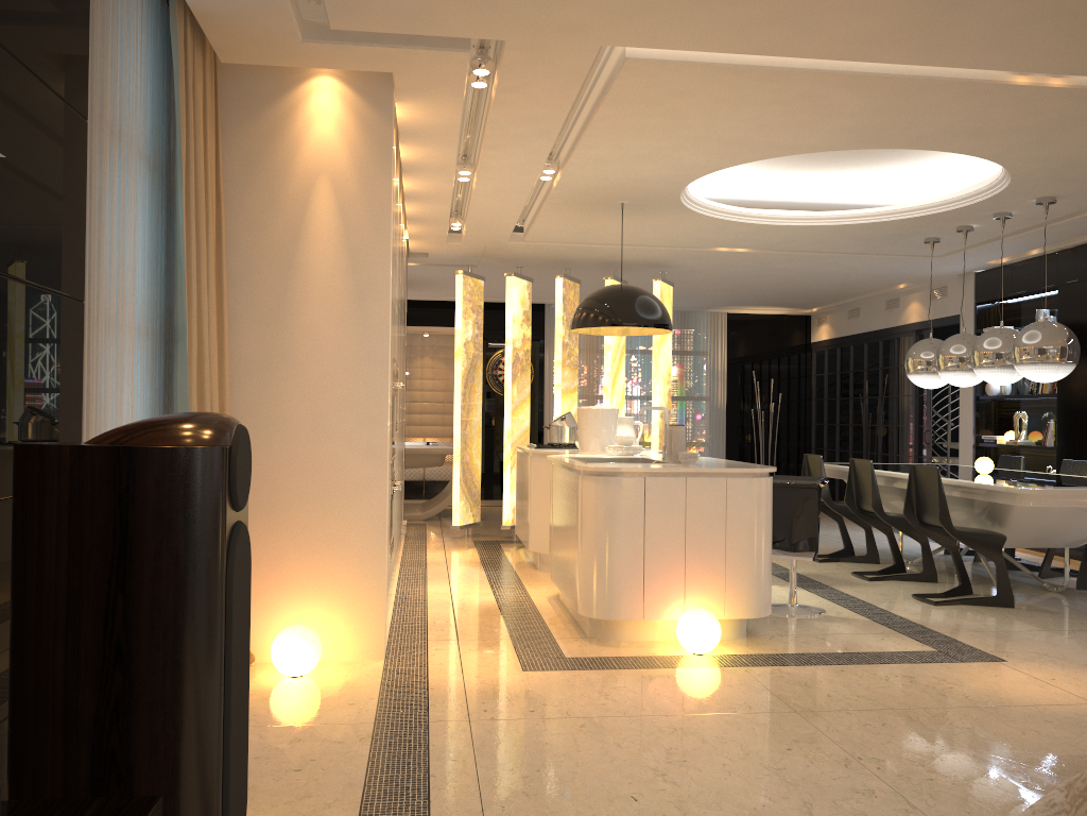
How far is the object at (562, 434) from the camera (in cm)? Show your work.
Edges: (544, 435), (577, 436)
Physical span ~ 26.7 cm
Span in pixels = sqrt((577 - 544)**2 + (436 - 435)**2) = 33 px
Focal length ~ 940 px
Depth = focal length * physical span / span in pixels = 940 * 26.7 / 33 = 760.5 cm
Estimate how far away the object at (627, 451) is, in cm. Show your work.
Edges: (605, 450), (643, 451)
Physical span ~ 25.0 cm
Span in pixels = sqrt((643 - 605)**2 + (451 - 450)**2) = 38 px
Depth = focal length * physical span / span in pixels = 940 * 25.0 / 38 = 618.4 cm
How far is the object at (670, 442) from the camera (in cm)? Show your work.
Edges: (672, 424), (671, 462)
Physical span ~ 20.9 cm
Span in pixels = sqrt((672 - 671)**2 + (462 - 424)**2) = 38 px
Depth = focal length * physical span / span in pixels = 940 * 20.9 / 38 = 517.0 cm
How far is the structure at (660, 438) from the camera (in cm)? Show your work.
Edges: (656, 406), (655, 458)
Physical span ~ 29.9 cm
Span in pixels = sqrt((656 - 655)**2 + (458 - 406)**2) = 52 px
Depth = focal length * physical span / span in pixels = 940 * 29.9 / 52 = 540.5 cm
